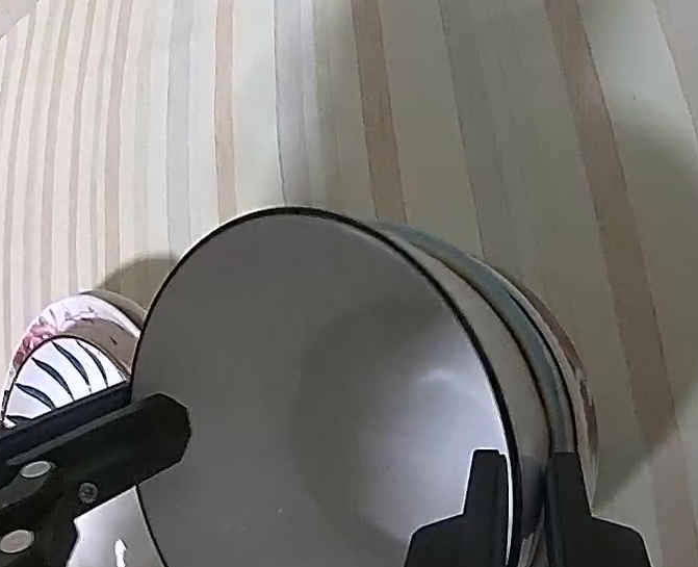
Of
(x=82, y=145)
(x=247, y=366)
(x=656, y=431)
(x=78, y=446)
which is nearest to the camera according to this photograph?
(x=78, y=446)

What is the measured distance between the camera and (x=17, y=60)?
1.538ft

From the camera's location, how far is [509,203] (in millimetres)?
221

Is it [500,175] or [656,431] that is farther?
[500,175]

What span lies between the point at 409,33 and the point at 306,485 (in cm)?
18.2

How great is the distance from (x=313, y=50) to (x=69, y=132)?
0.206 meters

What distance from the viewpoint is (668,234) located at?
7.44 inches

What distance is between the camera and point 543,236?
21.2cm

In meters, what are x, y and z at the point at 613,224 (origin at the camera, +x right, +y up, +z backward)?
(0.087, 0.020, -0.200)

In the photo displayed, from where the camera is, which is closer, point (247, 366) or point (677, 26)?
point (247, 366)

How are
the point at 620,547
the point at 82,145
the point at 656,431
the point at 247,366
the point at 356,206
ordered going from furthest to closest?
1. the point at 82,145
2. the point at 356,206
3. the point at 656,431
4. the point at 247,366
5. the point at 620,547

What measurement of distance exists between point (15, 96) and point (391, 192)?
0.382 metres

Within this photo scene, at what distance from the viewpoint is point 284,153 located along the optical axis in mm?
280

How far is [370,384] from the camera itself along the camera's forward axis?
16.4 centimetres

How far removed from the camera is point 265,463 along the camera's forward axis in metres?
0.165

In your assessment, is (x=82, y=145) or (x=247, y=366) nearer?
(x=247, y=366)

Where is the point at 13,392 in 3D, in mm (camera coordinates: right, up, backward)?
(-185, -54, -310)

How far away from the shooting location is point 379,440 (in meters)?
0.164

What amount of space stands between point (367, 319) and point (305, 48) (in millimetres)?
170

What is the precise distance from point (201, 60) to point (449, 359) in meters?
0.237

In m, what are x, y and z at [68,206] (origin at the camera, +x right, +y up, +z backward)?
(-0.181, 0.048, -0.380)

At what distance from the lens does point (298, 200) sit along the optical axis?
27.2 centimetres

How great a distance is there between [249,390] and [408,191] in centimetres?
11.3
